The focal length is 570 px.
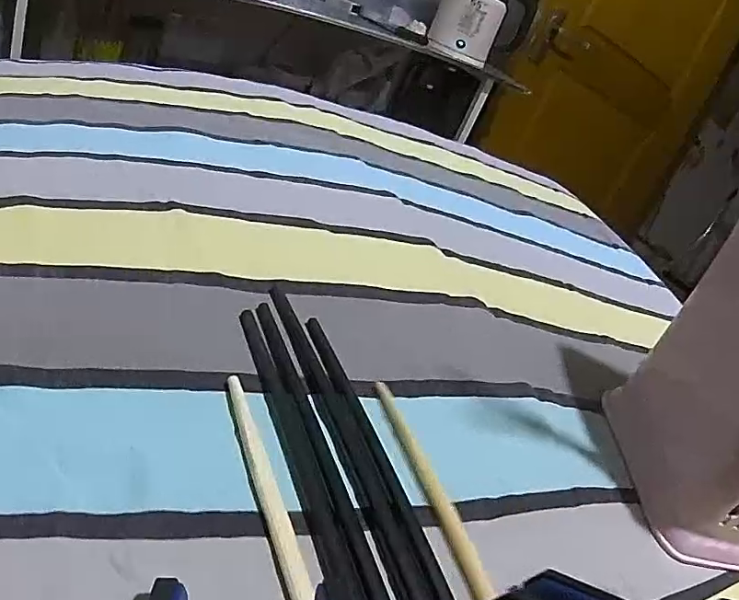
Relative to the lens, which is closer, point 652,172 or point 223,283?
point 223,283

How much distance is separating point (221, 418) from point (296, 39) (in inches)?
56.44

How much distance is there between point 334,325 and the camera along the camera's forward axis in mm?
216

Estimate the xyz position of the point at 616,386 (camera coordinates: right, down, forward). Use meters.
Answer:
(0.136, 0.039, 0.287)

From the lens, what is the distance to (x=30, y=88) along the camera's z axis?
317 millimetres

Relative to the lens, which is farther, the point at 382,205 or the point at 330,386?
the point at 382,205

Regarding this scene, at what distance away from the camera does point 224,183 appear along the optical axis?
27.7cm

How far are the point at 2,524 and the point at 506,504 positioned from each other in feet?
0.504

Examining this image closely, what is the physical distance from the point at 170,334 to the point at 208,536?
75mm

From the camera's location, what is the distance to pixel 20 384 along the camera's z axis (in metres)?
0.137

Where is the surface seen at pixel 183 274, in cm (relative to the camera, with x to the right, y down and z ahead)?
(-6.9, -1.1, 20.5)

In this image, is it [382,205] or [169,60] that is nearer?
[382,205]

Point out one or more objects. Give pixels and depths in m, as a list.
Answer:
- black chopsticks [337,468]: 0.160 m

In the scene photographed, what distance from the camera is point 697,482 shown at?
19.9 cm

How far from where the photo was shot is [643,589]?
17.7 cm

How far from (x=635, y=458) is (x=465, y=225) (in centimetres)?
18.2

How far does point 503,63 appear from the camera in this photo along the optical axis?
4.343ft

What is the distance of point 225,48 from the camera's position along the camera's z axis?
1.324 m
